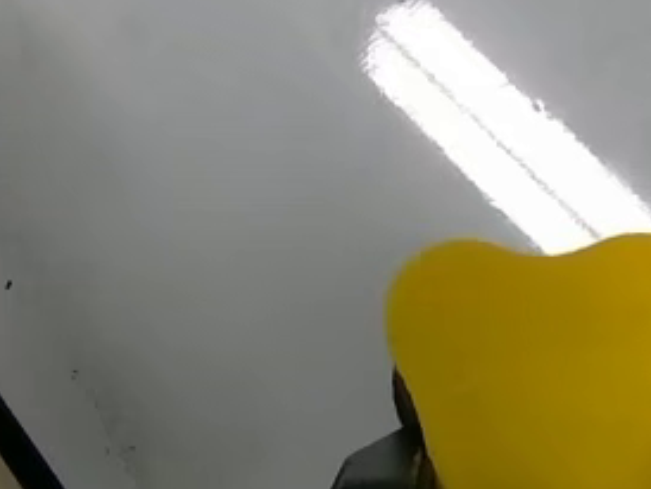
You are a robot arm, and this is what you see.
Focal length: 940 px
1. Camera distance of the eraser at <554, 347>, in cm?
I'd say 8.9 cm.
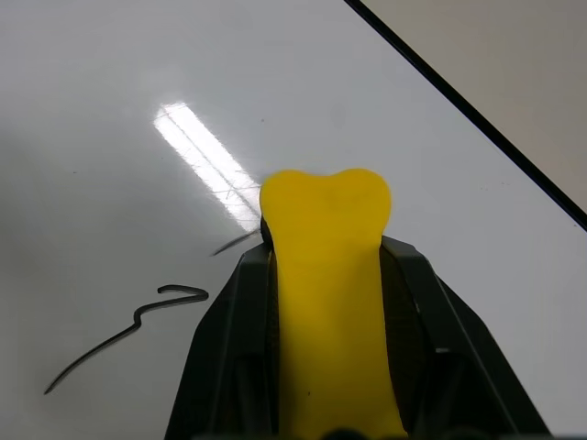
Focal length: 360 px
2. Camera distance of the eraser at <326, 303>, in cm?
I'd say 8.5 cm.
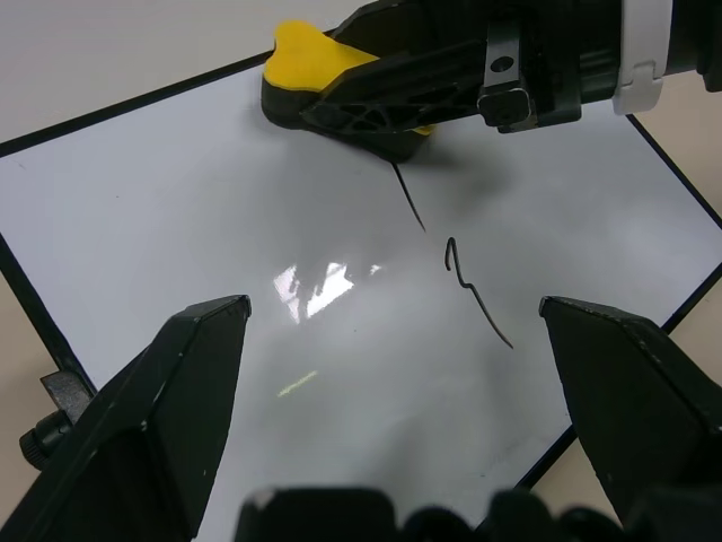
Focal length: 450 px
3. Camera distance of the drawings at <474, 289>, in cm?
I'd say 18.7 cm.
